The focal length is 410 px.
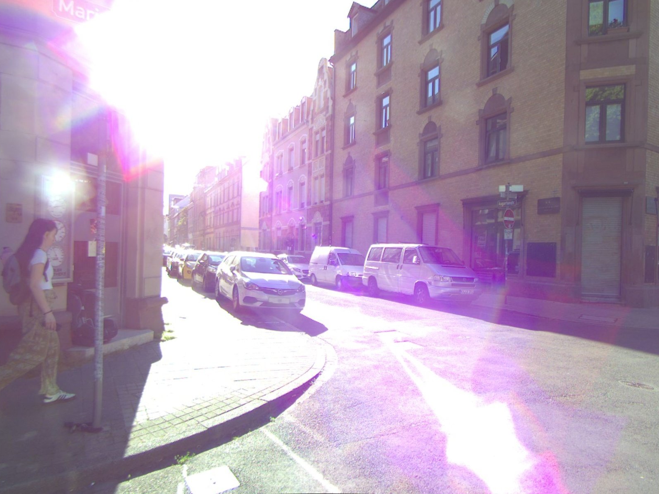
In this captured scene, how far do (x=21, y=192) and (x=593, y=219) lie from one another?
14545 millimetres

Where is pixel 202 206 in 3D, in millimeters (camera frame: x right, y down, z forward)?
(-24426, -7385, 77730)

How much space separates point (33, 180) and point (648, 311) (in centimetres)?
1384

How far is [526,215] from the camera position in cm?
1420

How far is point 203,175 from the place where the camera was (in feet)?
254

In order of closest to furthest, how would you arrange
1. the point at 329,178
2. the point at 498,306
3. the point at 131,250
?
the point at 131,250
the point at 498,306
the point at 329,178

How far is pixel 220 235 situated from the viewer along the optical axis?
61.7 meters

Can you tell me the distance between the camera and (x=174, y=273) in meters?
22.9

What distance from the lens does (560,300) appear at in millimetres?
12731

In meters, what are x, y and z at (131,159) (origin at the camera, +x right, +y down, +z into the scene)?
(-3.12, -1.32, 6.36)

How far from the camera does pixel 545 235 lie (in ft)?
44.4

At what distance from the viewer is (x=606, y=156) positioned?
12688 millimetres

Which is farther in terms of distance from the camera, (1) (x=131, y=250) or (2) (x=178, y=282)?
(2) (x=178, y=282)

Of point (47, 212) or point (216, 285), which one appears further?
point (216, 285)

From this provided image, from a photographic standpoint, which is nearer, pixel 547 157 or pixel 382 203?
pixel 547 157

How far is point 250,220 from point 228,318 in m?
44.7

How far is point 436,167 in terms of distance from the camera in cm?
1843

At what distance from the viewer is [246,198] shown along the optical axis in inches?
2050

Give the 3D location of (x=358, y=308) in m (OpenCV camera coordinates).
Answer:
(0.77, 1.59, 10.95)

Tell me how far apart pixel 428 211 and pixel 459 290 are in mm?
7831

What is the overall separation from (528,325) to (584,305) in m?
4.55

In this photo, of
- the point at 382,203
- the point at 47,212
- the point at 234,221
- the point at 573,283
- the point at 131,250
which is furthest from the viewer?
the point at 234,221

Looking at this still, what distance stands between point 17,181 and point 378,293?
1239cm
